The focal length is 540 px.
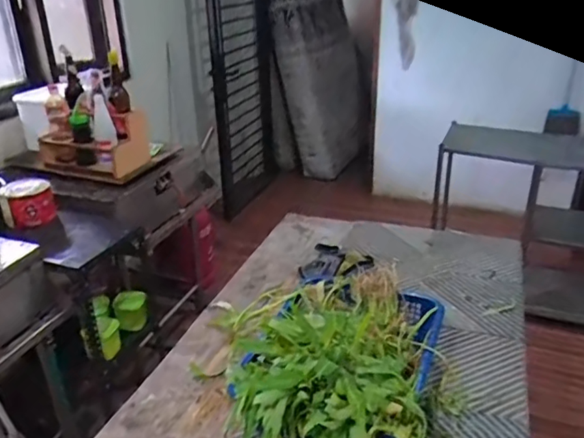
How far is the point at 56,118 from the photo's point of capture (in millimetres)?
1799

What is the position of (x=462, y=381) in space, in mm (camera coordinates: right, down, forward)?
(268, 255, 855)

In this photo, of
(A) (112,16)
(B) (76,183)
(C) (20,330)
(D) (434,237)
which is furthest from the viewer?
(A) (112,16)

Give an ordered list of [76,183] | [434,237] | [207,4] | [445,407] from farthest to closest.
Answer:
[207,4] > [76,183] > [434,237] > [445,407]

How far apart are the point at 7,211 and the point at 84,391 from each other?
0.594m

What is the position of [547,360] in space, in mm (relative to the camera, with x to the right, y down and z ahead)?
(1162, 644, 2471)

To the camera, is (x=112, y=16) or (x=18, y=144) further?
(x=112, y=16)

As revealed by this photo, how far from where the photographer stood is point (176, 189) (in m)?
1.924

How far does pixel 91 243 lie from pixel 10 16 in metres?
1.048

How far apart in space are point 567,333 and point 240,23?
7.158 feet

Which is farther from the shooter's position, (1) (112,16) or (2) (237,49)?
(2) (237,49)

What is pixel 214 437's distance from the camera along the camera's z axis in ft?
2.600

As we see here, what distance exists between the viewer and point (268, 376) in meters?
0.683

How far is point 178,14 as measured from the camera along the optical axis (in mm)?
2554

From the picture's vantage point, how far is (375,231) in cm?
126.2

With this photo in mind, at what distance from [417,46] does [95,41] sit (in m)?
1.369

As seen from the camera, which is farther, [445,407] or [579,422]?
[579,422]

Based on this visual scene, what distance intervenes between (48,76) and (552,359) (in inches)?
97.51

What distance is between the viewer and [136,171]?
1.884 m

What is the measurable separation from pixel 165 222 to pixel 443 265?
3.840ft

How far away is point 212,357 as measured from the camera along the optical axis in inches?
38.05

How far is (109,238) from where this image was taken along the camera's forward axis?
5.114 feet

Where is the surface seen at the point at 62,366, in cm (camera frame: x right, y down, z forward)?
(-67.4, 43.2, 159.5)
